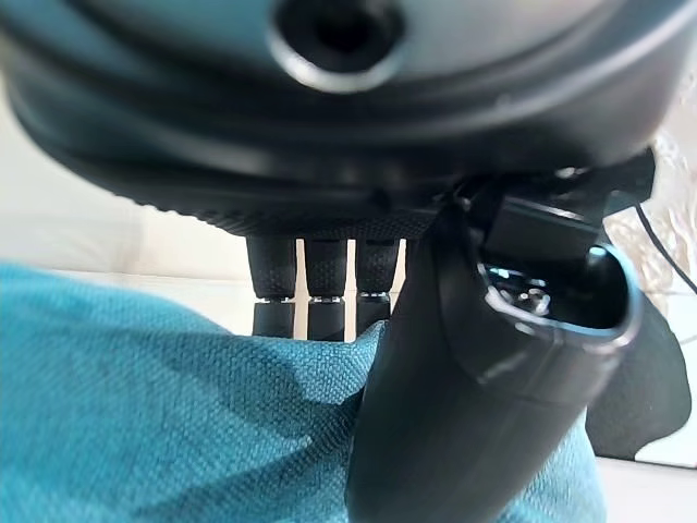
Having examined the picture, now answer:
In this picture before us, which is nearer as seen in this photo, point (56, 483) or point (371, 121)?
point (371, 121)

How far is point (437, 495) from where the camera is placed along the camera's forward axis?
75 millimetres

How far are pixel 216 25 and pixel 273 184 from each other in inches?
0.97

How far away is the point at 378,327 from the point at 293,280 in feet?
0.121

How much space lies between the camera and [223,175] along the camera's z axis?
61 mm

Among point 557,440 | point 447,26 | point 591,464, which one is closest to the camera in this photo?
point 447,26

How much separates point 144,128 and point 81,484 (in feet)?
0.316

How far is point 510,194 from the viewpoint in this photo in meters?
0.066

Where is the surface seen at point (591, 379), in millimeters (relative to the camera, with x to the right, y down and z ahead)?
(39, 18, 57)

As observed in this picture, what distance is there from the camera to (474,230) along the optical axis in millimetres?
68

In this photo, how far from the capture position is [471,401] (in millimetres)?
63

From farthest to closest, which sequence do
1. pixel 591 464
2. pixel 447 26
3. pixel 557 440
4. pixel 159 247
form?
1. pixel 159 247
2. pixel 591 464
3. pixel 557 440
4. pixel 447 26

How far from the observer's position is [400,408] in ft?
0.243

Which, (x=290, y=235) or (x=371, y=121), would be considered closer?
(x=371, y=121)

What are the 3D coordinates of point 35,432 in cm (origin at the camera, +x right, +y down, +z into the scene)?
(-9.3, 4.4, 9.1)

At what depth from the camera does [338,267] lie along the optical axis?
12.0 centimetres

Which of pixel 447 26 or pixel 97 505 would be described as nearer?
pixel 447 26

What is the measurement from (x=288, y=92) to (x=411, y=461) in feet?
0.255

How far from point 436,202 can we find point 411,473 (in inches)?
2.40

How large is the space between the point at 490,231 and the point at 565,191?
0.051 feet

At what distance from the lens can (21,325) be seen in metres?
0.098

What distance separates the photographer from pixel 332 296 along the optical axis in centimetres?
13.4

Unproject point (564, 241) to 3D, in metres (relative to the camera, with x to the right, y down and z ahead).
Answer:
(0.041, -0.007, 0.068)
